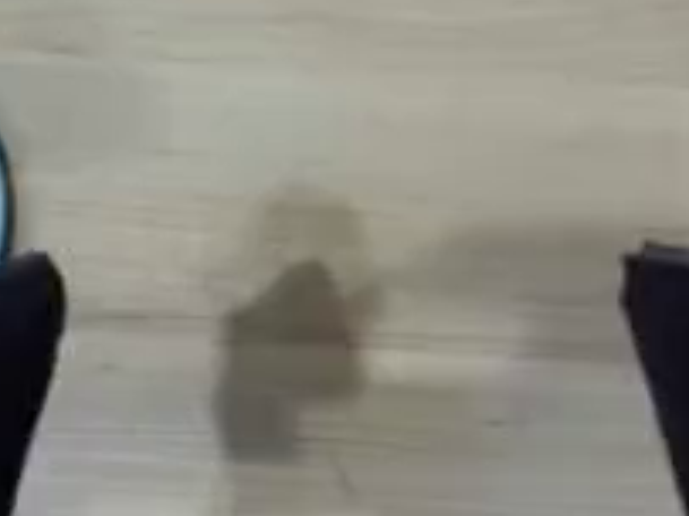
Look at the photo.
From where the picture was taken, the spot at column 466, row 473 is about 40 centimeters away.
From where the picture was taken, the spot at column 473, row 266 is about 40 centimeters away.
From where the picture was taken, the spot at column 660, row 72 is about 41 centimeters away.
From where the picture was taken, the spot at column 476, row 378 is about 40 centimeters away.
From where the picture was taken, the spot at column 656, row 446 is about 40 centimeters away.
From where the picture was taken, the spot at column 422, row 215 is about 41 centimeters away.
